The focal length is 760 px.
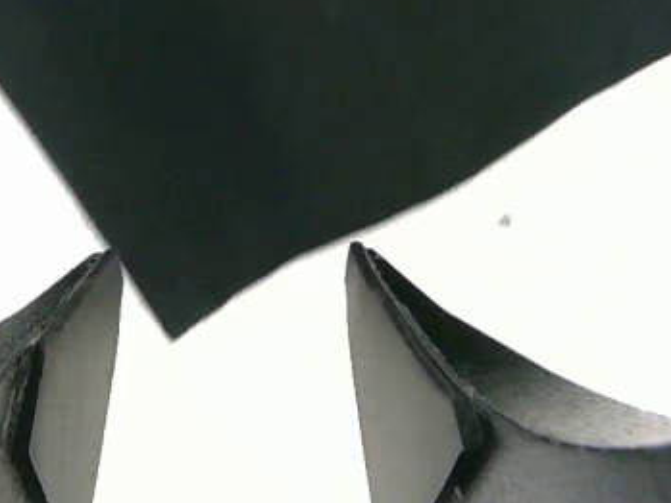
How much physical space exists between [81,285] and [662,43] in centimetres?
14.1

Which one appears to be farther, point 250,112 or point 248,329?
point 248,329

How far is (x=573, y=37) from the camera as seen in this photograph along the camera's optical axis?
0.177 m

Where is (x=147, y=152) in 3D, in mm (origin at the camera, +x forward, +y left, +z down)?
(185, 48, -25)

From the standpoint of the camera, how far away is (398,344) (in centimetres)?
10.3

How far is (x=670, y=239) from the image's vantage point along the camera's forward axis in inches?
7.86

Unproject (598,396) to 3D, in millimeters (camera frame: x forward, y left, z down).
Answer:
(85, -27, 15)

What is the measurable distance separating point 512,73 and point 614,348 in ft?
0.265

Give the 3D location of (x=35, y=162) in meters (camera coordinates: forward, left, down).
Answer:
(0.186, 0.077, -0.023)

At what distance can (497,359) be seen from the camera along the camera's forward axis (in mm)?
95

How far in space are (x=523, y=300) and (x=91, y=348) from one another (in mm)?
124

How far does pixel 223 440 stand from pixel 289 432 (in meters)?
0.019

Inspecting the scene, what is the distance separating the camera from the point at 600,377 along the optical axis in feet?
0.709

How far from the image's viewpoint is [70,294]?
11.2cm

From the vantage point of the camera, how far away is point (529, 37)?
0.579ft

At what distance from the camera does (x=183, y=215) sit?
193mm

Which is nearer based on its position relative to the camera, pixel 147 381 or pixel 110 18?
pixel 110 18

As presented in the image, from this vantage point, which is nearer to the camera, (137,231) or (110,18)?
(110,18)

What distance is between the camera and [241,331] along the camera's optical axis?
20.8cm

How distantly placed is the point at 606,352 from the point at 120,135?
14.0 centimetres

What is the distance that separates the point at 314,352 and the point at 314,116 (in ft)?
0.219
